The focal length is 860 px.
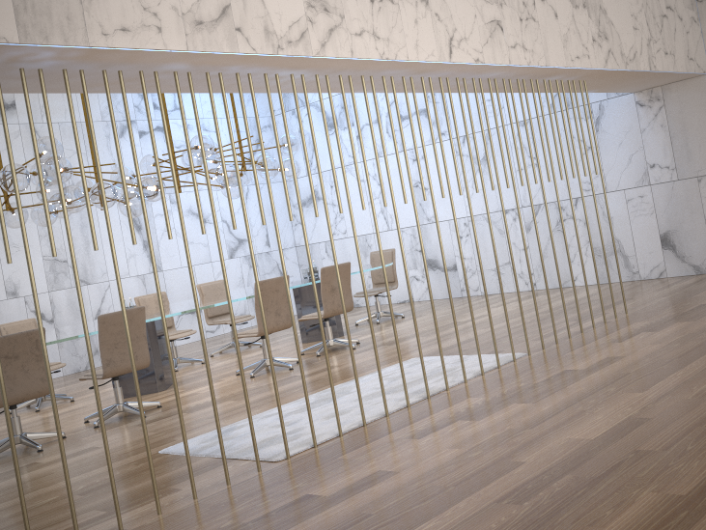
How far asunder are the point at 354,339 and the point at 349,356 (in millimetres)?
929

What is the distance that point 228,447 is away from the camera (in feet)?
19.5

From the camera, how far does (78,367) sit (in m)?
12.8

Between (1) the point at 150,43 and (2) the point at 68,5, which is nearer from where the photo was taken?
(2) the point at 68,5

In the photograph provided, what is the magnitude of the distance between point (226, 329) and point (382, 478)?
10431 millimetres

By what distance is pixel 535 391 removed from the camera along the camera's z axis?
6045 millimetres

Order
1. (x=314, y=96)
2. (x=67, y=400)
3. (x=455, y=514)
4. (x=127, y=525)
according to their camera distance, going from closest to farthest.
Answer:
1. (x=455, y=514)
2. (x=127, y=525)
3. (x=67, y=400)
4. (x=314, y=96)

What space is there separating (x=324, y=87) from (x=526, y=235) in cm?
667

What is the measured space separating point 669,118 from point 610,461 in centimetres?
792

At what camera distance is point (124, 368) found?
7853 mm

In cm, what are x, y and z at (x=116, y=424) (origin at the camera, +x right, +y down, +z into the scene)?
(-212, 143, 775)

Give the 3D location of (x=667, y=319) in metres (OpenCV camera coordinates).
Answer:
(2.96, 0.51, 8.09)

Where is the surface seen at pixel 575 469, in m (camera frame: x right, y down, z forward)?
(1.08, 0.99, 4.20)

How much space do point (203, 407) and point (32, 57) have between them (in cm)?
417

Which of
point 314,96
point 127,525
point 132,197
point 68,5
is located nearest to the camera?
point 68,5

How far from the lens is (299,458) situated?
5.37 metres

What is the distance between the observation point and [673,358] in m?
6.31

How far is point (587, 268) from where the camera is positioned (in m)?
12.1

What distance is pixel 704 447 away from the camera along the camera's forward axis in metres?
4.18

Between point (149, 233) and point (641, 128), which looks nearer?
point (149, 233)

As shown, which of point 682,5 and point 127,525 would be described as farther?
point 682,5

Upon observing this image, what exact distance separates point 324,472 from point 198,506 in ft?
2.39

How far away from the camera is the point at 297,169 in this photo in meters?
10.5
